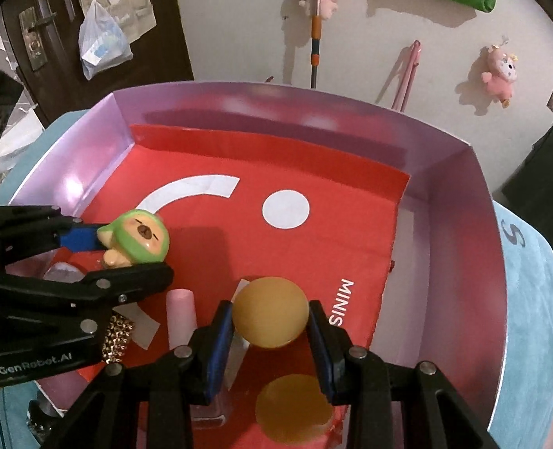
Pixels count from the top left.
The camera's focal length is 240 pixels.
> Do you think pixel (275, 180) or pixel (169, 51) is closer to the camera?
pixel (275, 180)
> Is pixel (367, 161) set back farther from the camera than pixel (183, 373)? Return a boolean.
true
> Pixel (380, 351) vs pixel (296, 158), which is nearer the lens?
pixel (380, 351)
